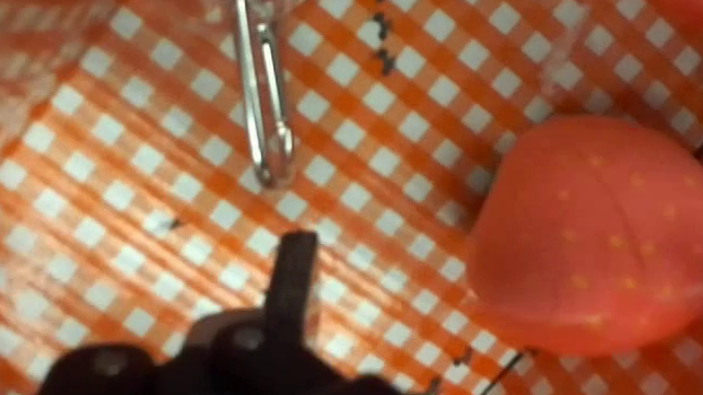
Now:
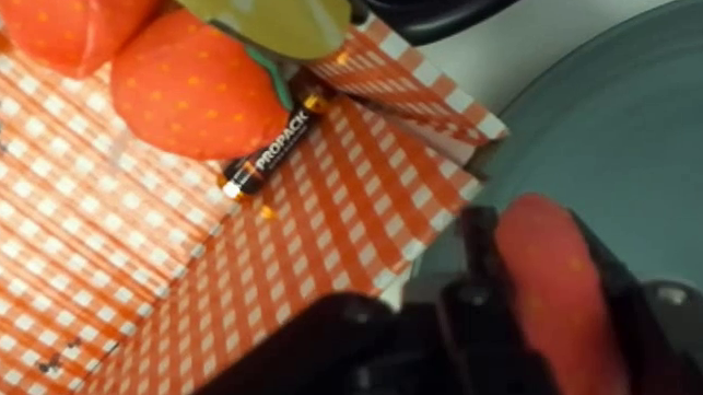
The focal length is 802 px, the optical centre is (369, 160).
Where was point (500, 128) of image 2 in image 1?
out of view
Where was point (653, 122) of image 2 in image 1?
out of view
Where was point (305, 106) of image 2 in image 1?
out of view
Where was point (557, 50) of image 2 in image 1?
out of view
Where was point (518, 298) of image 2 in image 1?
on the gripper
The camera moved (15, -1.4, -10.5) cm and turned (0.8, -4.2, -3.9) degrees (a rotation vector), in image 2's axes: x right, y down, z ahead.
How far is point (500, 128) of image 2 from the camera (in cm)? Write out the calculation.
Match in image 1: out of view, so can't triangulate
Estimated depth ≈ 20.2 cm
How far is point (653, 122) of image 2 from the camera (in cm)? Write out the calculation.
Match in image 1: out of view, so can't triangulate
Estimated depth ≈ 29.6 cm
